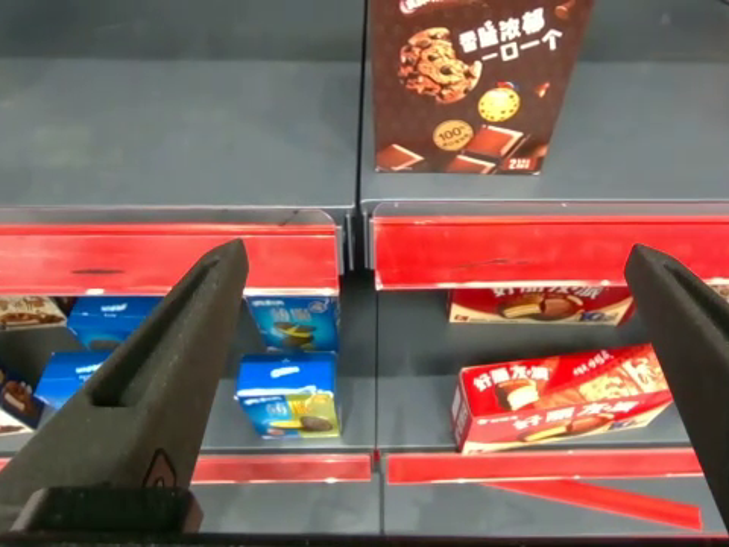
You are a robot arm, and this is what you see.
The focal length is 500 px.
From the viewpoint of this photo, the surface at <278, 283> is 271 millimetres away.
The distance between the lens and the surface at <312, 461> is 574 millimetres.
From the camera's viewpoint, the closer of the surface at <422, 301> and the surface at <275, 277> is the surface at <275, 277>.
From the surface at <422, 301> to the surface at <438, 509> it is 283 millimetres.
